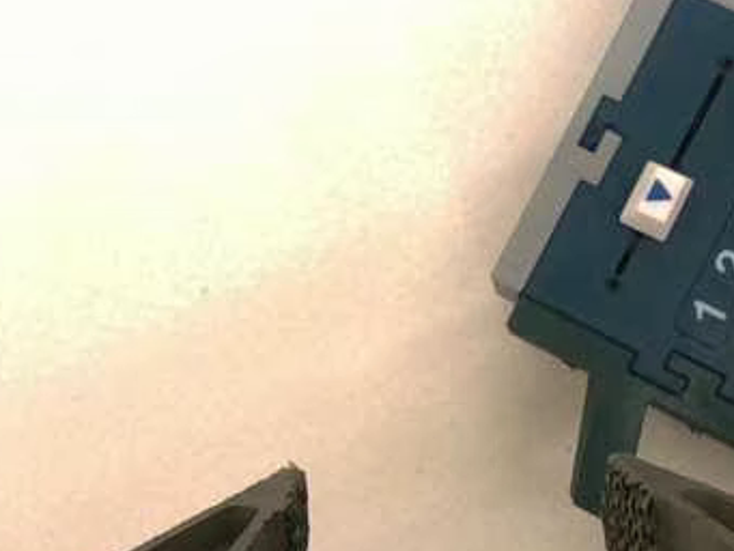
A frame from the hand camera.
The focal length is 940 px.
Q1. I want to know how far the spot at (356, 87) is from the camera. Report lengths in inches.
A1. Depth: 14.6 in.

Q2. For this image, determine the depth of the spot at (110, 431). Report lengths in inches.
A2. I'd estimate 14.8 in.

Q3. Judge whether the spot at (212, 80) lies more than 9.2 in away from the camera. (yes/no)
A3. yes

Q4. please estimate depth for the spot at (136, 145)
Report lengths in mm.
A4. About 384 mm from the camera.

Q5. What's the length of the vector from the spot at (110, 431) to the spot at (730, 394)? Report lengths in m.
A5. Straight line: 0.239 m.

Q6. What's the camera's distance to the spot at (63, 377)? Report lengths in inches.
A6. Looks like 15.0 in.

